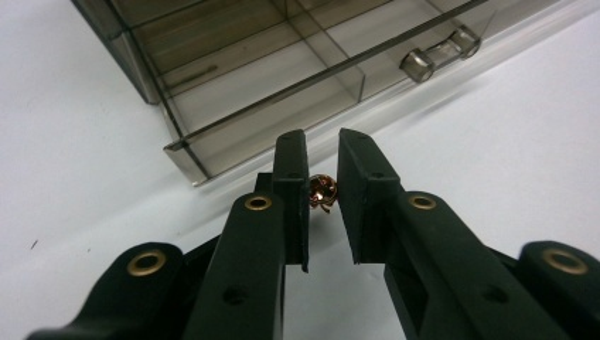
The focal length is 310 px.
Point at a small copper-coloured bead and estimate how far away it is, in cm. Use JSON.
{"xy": [323, 186], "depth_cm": 9.8}
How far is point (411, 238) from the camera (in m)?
0.062
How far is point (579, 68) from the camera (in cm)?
14.2
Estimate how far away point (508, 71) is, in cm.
14.5
